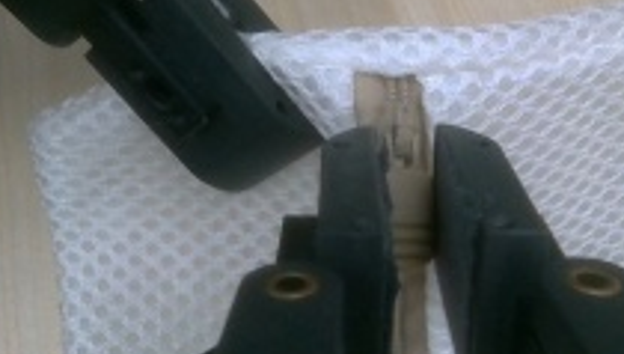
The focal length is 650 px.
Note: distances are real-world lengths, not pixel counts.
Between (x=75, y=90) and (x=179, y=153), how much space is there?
8.1 centimetres

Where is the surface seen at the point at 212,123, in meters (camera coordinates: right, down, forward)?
(-0.020, -0.011, 0.132)

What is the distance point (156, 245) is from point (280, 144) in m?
0.046

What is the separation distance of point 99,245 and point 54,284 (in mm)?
26

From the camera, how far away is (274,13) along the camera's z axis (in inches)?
7.88

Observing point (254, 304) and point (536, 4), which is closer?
point (254, 304)

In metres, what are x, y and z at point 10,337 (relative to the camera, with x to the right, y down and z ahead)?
(-0.078, 0.042, 0.175)

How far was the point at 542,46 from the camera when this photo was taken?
17.0cm

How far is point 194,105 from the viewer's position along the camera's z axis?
129 millimetres

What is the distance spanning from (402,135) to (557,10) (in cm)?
10.8

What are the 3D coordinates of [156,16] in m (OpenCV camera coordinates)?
(-0.030, -0.031, 0.125)

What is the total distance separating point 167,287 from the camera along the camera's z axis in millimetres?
153

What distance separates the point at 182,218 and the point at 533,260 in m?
0.107

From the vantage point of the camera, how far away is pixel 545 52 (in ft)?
0.556

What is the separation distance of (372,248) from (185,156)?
7.7cm

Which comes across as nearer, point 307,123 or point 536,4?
point 307,123

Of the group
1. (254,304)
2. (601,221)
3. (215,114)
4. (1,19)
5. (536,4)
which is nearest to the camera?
(254,304)

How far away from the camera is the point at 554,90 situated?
0.166 metres

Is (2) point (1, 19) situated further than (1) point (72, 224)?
Yes

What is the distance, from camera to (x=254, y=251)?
0.152 metres

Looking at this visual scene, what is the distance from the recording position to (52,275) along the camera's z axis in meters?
0.179

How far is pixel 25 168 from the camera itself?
0.193 metres

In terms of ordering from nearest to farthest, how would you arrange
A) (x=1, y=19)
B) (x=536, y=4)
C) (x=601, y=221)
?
1. (x=601, y=221)
2. (x=536, y=4)
3. (x=1, y=19)
